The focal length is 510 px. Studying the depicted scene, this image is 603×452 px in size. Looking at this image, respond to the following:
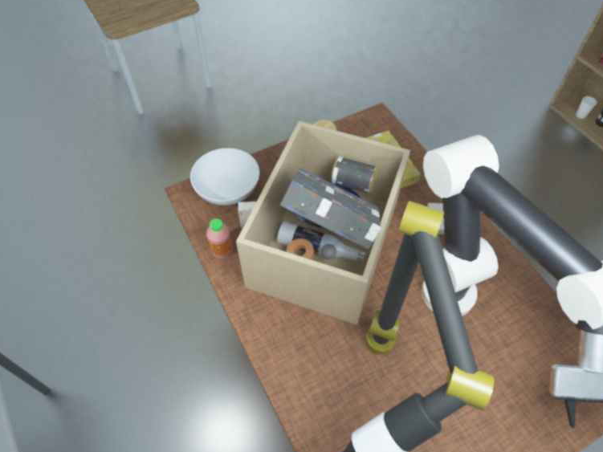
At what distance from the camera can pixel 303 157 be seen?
1.424 m

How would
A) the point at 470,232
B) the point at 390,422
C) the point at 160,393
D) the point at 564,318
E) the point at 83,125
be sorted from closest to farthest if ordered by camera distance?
1. the point at 390,422
2. the point at 470,232
3. the point at 564,318
4. the point at 160,393
5. the point at 83,125

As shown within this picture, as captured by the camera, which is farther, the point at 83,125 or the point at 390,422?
the point at 83,125

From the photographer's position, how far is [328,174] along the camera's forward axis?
4.737 ft

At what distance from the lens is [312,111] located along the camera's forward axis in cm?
256.8

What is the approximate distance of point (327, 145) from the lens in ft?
4.428

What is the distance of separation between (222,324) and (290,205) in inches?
38.80

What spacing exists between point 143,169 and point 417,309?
1565 millimetres

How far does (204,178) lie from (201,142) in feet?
3.377

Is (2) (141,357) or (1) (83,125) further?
(1) (83,125)

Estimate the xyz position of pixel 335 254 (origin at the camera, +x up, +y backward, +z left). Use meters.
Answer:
(-0.071, -1.274, -0.085)

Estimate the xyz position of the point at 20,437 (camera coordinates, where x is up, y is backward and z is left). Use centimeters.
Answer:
(-70.7, -169.8, 93.7)

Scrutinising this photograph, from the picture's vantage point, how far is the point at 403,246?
0.858 metres

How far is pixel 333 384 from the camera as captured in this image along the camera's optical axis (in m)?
1.163

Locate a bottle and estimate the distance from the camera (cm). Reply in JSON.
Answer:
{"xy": [317, 241], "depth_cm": 131.0}

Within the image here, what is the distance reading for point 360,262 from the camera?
1.340 m

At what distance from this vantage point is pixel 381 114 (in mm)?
1658

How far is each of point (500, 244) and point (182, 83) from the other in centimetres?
193.4
